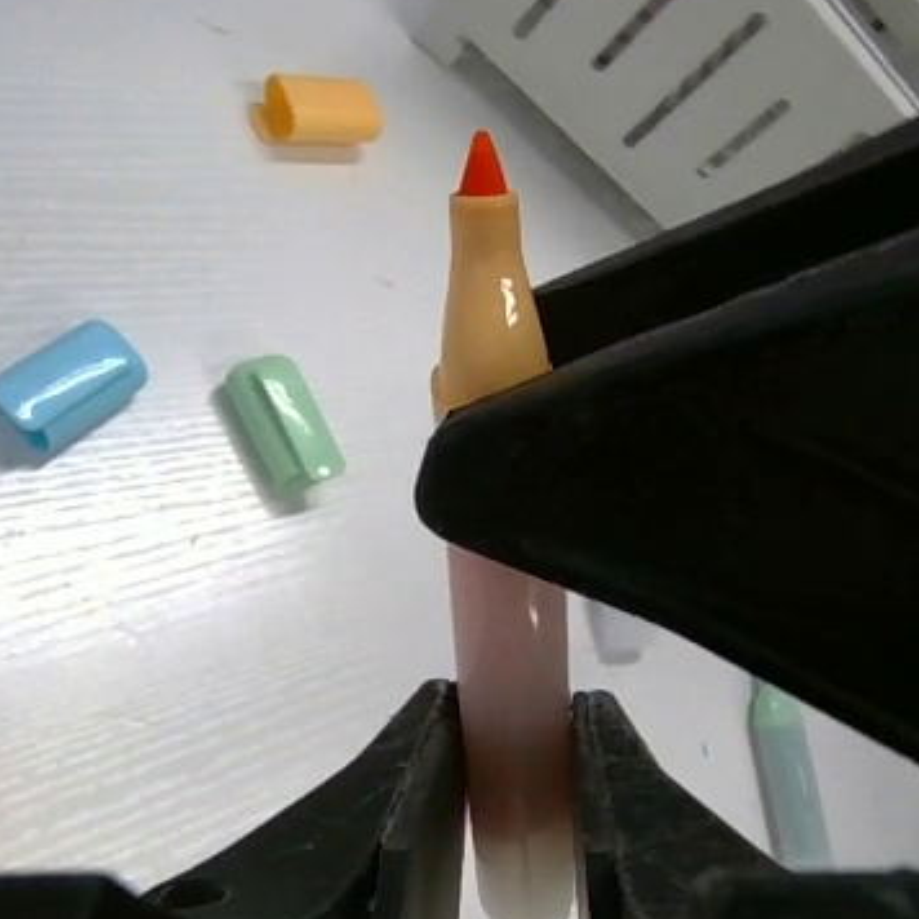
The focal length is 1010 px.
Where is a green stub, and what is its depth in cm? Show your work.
Location: (269, 393)
Edges: (251, 359), (313, 483)
Apparent size = √((313 − 251)² + (483 − 359)²) = 139 px
Real size ≈ 4.3 cm
Distance = focal length × real size / apparent size = 1010 × 4.3 / 139 = 31.2 cm
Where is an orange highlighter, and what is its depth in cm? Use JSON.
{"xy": [509, 613], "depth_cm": 11.6}
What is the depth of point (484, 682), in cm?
12.1
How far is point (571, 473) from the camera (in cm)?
9.8
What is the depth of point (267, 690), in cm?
29.5
